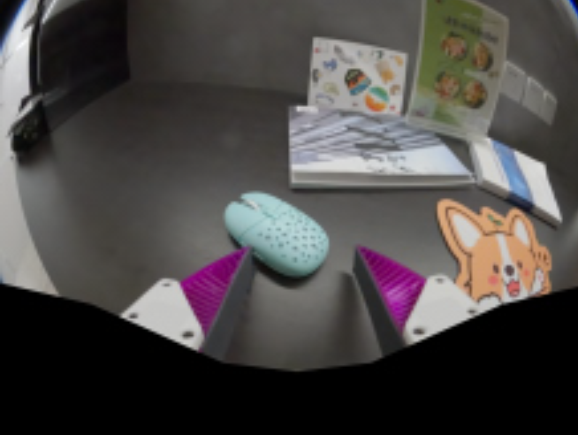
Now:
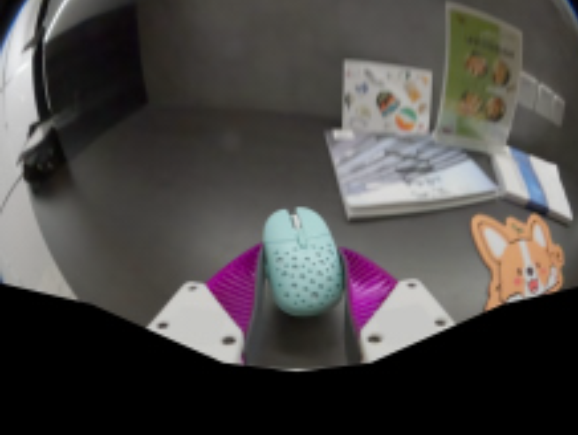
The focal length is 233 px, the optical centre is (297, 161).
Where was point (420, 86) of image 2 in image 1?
[393, 66]
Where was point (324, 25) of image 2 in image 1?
[298, 3]
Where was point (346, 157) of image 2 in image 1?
[303, 129]
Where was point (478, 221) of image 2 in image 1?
[446, 206]
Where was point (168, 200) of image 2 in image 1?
[125, 161]
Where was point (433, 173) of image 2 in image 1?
[397, 152]
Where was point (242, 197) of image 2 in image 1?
[191, 160]
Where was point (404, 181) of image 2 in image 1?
[361, 156]
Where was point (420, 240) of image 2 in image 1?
[371, 216]
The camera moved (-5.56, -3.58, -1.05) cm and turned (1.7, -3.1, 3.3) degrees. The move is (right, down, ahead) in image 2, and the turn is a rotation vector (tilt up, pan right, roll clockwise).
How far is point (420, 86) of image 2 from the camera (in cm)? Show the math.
Match in image 1: (393, 66)
Lens distortion: too large to triangulate
Estimated depth ≈ 45.4 cm
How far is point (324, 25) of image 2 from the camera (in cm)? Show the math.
Match in image 1: (298, 3)
Lens distortion: too large to triangulate
Estimated depth ≈ 45.9 cm
